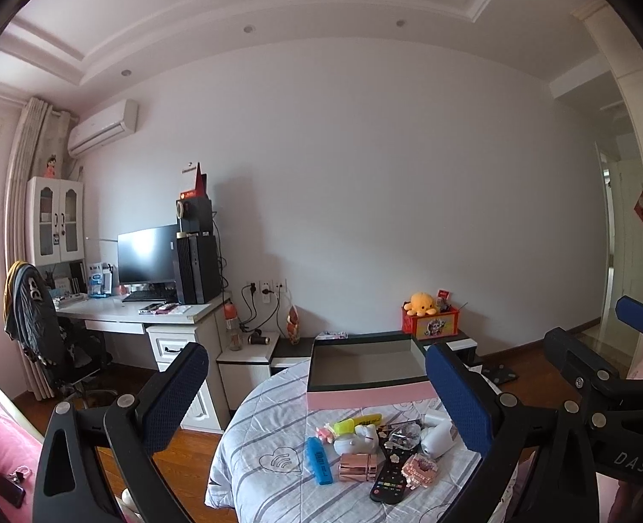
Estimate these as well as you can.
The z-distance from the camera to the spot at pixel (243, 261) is 1.60 m.
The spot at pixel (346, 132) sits 1.54 m from the camera.
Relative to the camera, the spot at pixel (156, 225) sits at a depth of 1.59 m.
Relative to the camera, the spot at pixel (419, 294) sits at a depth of 1.46 m.
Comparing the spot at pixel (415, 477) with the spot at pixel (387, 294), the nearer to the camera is the spot at pixel (415, 477).
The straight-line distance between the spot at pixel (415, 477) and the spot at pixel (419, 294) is 1.30 m.
